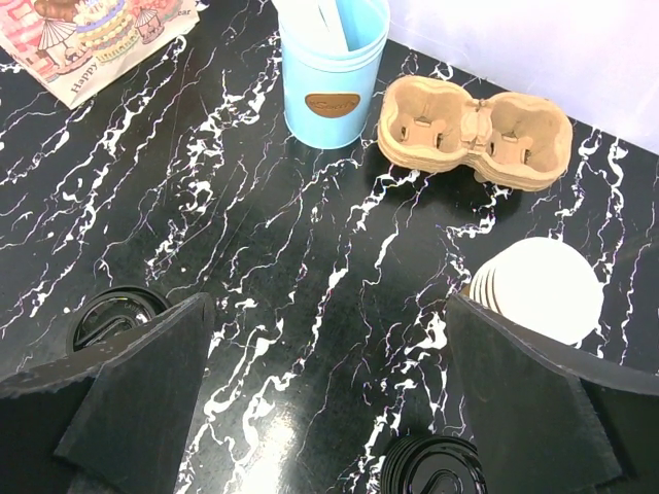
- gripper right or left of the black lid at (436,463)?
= left
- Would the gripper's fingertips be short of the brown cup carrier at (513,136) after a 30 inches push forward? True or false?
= False.
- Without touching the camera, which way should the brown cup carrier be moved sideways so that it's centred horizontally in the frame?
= left
